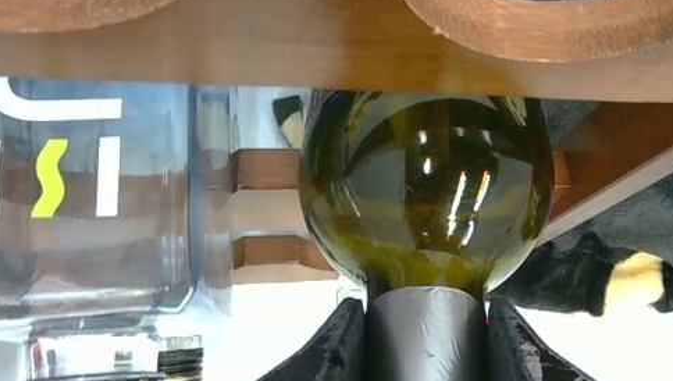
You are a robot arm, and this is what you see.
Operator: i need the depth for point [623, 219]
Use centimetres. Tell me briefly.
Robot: Point [623, 219] has a depth from the camera of 31.0 centimetres.
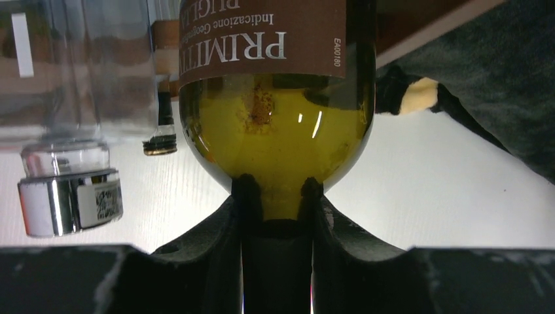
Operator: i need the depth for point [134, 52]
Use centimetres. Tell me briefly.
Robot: Point [134, 52] has a depth from the camera of 12.1 centimetres.
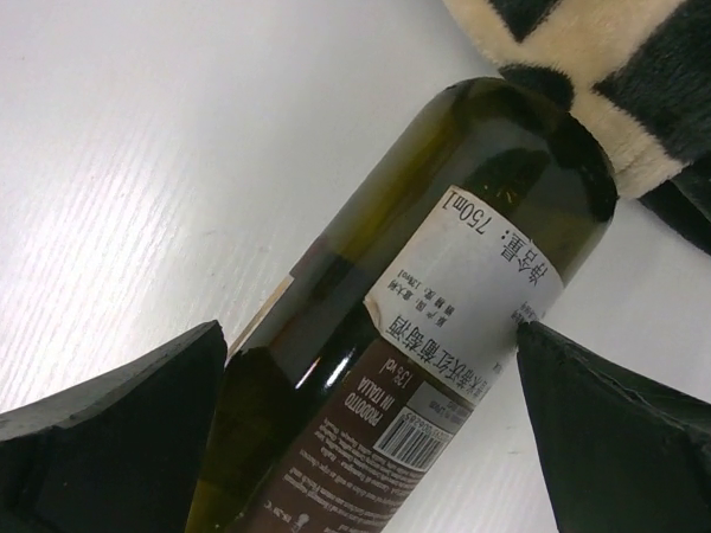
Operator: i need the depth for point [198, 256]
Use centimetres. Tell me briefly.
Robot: Point [198, 256] has a depth from the camera of 20.5 centimetres.
